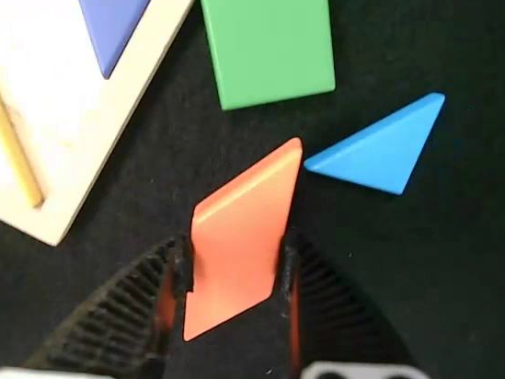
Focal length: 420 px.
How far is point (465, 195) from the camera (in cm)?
15.0
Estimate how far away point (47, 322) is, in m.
0.166
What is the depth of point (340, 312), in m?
0.093
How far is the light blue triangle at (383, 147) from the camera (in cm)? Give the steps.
Actual span ≈ 2.4 cm
Edges: (371, 125), (404, 187)
Span in pixels = √((404 - 371)² + (187 - 125)²) = 70 px
Depth = focal length × actual span / span in pixels = 420 × 2.4 / 70 = 14.4 cm
